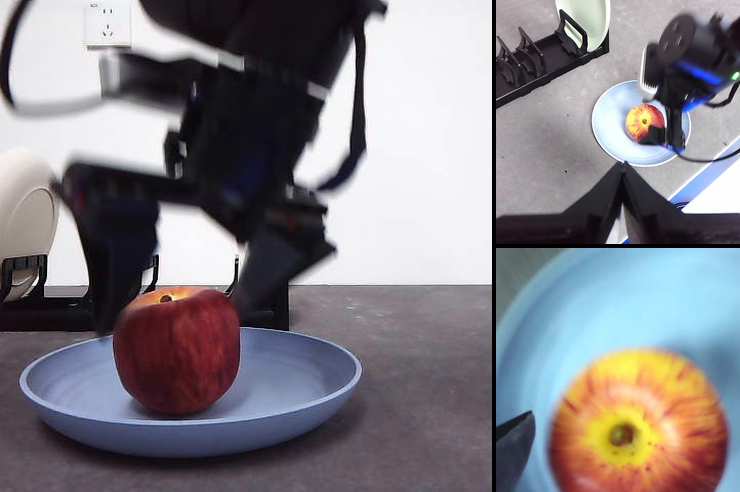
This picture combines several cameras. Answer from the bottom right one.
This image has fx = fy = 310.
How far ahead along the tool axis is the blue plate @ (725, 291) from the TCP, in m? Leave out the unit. 0.066
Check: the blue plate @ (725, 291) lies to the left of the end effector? No
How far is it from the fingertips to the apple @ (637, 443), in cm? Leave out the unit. 2.4
